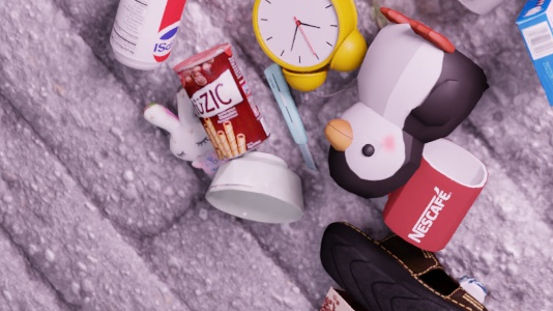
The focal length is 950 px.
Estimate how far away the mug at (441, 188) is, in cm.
106.5
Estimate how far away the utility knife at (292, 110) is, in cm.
112.4
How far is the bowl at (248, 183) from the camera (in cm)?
112.9
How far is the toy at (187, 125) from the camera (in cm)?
116.0
